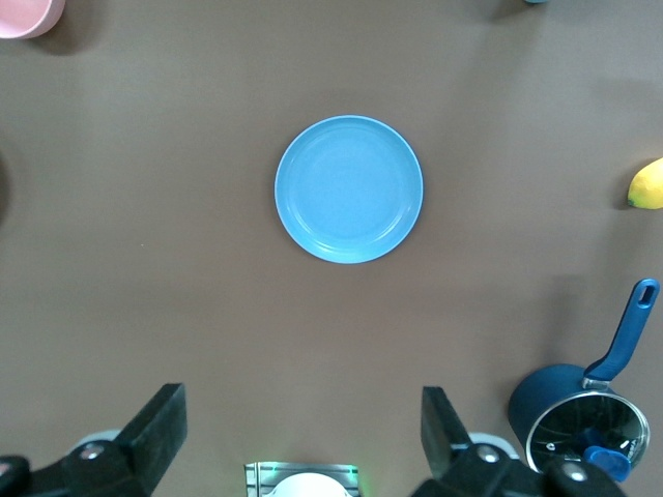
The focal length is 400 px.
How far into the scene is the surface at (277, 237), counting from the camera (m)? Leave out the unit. 0.579
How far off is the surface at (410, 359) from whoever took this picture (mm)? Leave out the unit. 630
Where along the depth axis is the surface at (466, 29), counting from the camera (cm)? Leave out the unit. 50.2
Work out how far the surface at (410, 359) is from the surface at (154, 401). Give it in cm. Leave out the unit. 54.3
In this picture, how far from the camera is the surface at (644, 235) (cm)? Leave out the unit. 56.9
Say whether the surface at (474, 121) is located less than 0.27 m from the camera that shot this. no
